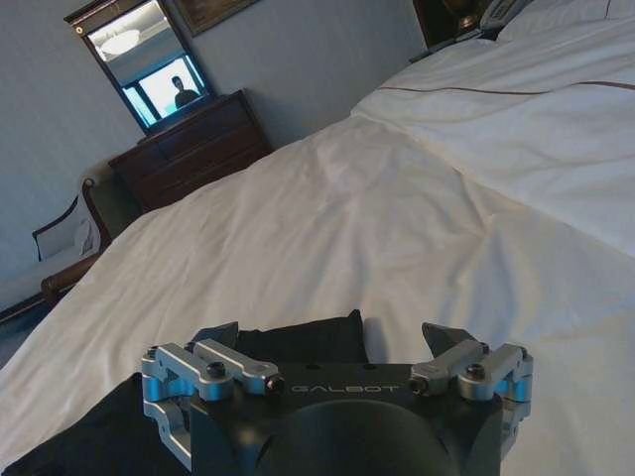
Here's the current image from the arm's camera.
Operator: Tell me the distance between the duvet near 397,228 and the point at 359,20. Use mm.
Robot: About 3185 millimeters apart.
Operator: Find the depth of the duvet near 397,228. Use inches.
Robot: Approximately 24.0 inches.
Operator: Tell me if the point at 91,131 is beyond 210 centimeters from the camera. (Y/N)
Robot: Y
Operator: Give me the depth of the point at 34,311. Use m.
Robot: Looks like 3.586 meters.
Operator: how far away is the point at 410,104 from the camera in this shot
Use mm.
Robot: It's about 1005 millimeters away.
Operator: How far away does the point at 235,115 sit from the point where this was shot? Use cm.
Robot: About 292.8 centimeters.
